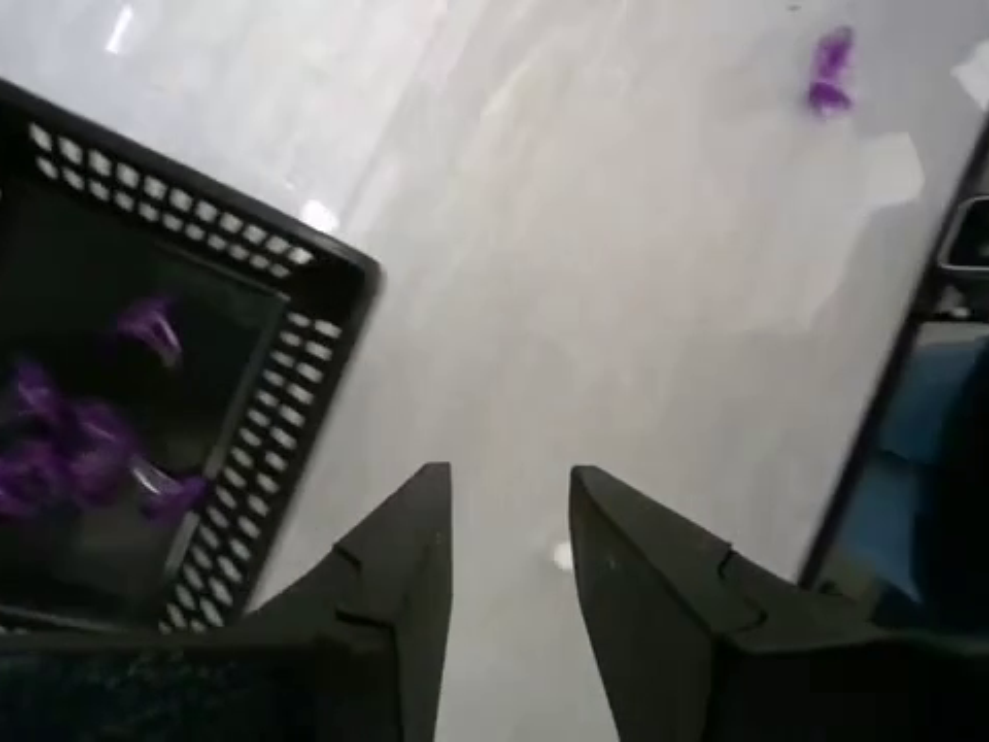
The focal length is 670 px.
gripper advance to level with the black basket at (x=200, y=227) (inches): 3.9
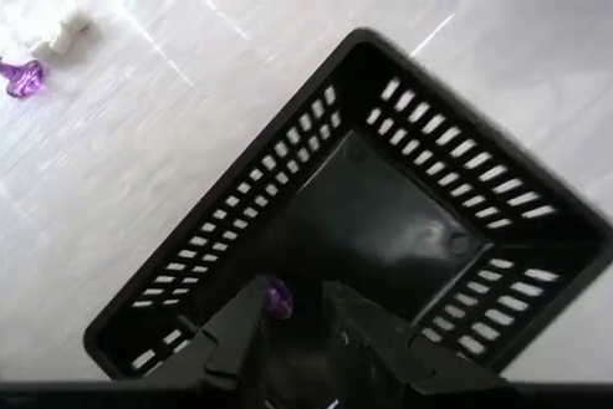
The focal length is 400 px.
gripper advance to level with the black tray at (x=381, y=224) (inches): 3.1
